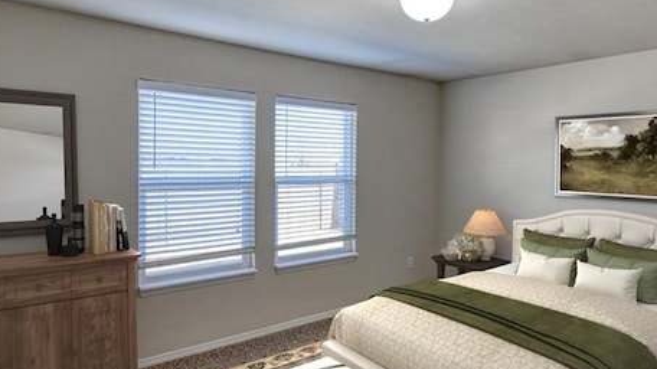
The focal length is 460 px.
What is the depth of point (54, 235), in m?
2.879
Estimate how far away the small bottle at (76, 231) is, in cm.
297.3
